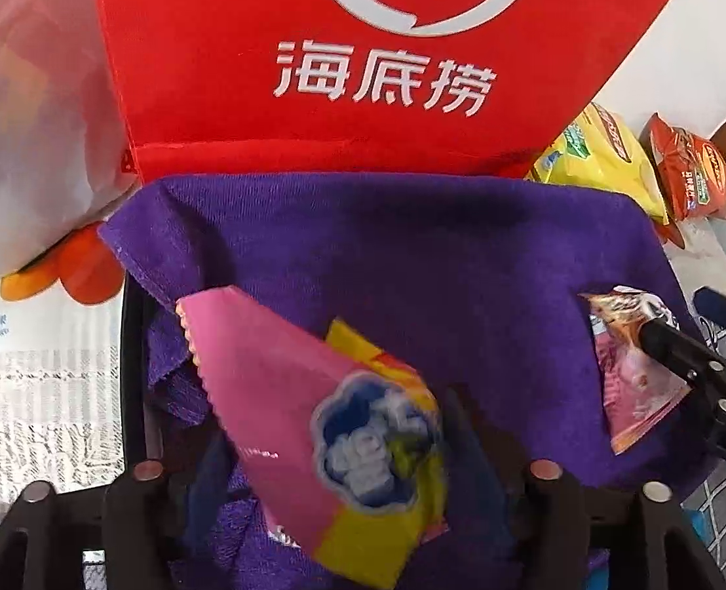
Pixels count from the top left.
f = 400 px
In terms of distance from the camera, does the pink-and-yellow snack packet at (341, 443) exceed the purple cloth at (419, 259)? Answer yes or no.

No

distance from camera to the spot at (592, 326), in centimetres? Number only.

21

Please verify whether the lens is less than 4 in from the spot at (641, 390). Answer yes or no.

No

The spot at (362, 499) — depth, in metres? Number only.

0.09

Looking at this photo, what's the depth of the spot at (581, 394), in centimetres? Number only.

20

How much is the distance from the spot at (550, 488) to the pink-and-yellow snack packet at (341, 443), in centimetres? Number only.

5

